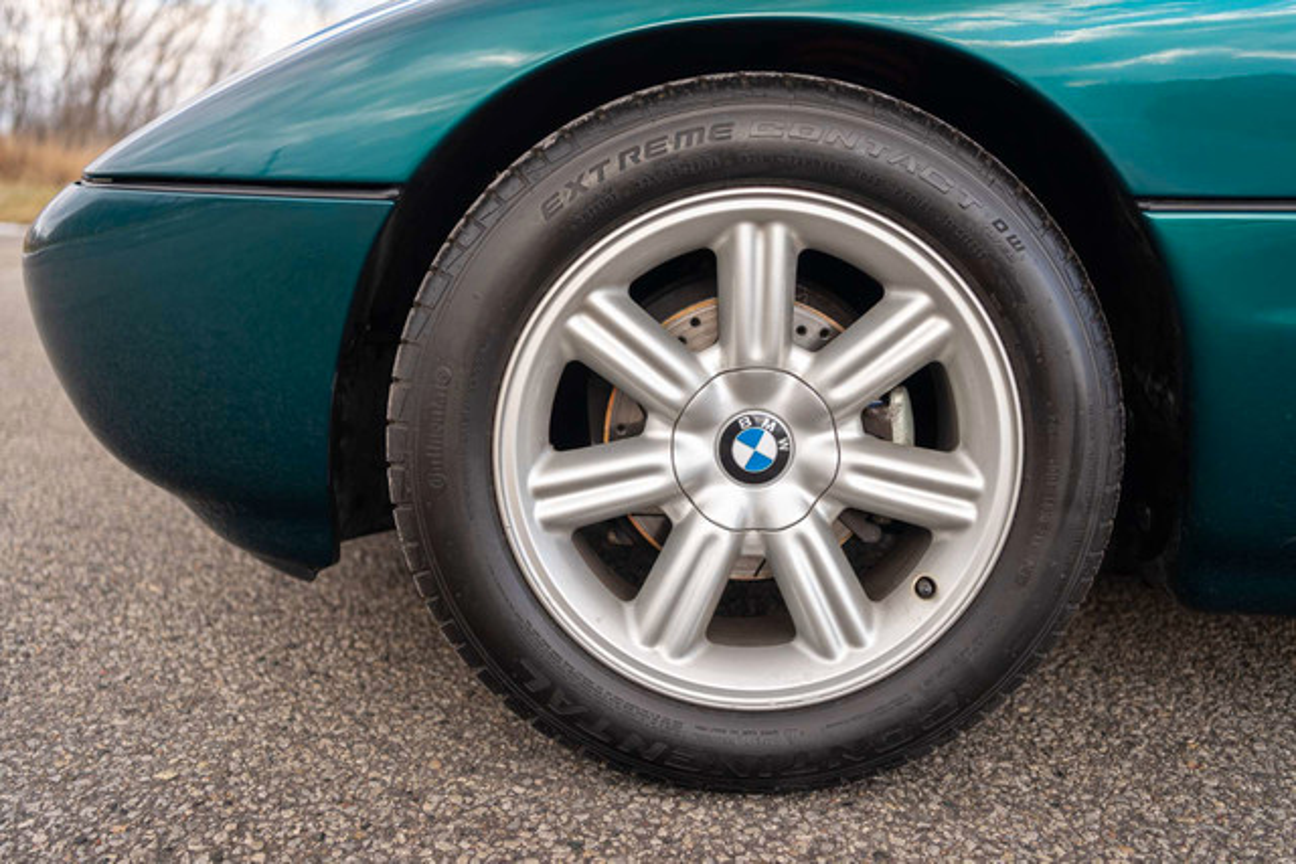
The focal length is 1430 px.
Operator: How much is the width of the silver alloy wheel at 815,448?
(1) 0.23 metres
(2) 0.11 metres
(3) 0.06 metres
(4) 0.44 metres
Robot: (4)
Operator: To pick up the tire at 691,680, how wide is it across?
(1) 0.40 metres
(2) 0.60 metres
Robot: (2)
Operator: Not the length, the width: how wide is the brake rotor at 697,340?
(1) 0.25 metres
(2) 0.05 metres
(3) 0.55 metres
(4) 0.11 metres
Robot: (1)
Operator: At what distance from the camera does the tire at 691,680 appear?
(1) 1.20 metres
(2) 0.12 metres
(3) 0.25 metres
(4) 0.55 metres
Robot: (1)
Operator: Where along the depth axis is the silver alloy wheel at 815,448, counting from the camera?
(1) 5.64 metres
(2) 2.61 metres
(3) 1.21 metres
Robot: (3)
